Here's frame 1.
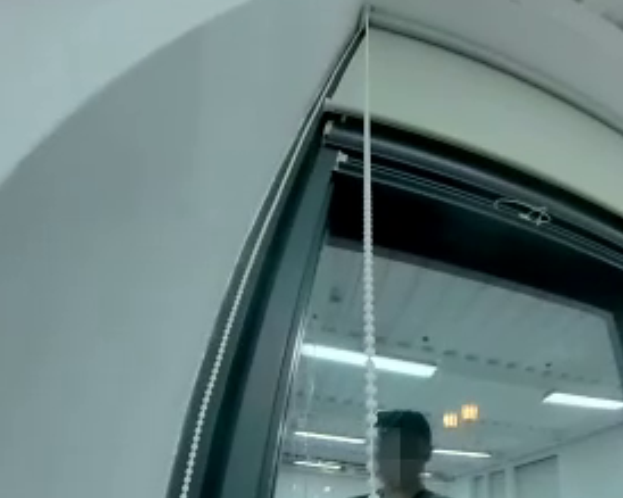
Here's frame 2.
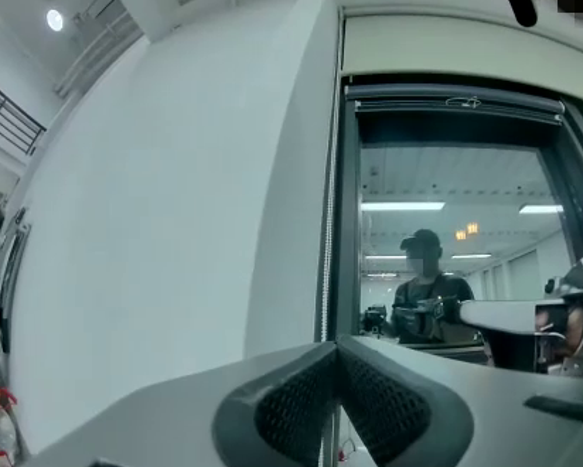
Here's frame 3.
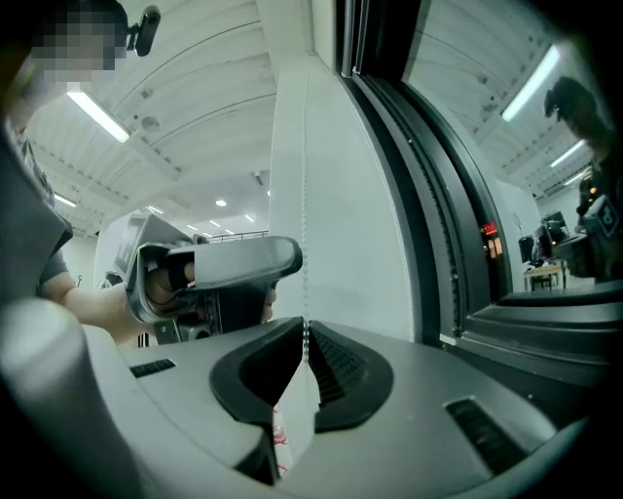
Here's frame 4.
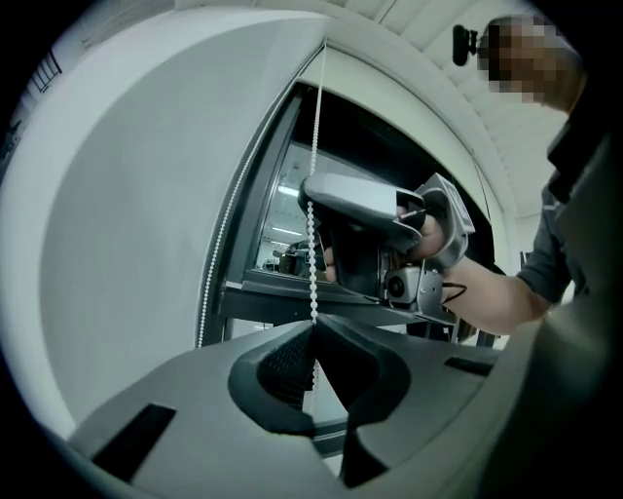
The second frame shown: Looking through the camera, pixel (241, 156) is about 265 mm away.
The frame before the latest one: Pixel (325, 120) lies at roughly 327 mm from the camera.
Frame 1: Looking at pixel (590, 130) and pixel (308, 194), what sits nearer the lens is pixel (308, 194).
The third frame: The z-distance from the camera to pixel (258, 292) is 125 mm.
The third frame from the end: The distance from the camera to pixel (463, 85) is 473 mm.
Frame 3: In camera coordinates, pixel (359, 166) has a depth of 283 mm.
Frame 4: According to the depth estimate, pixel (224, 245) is 255 mm from the camera.
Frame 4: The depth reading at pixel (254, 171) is 310 mm.
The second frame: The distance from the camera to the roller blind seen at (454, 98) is 486 mm.
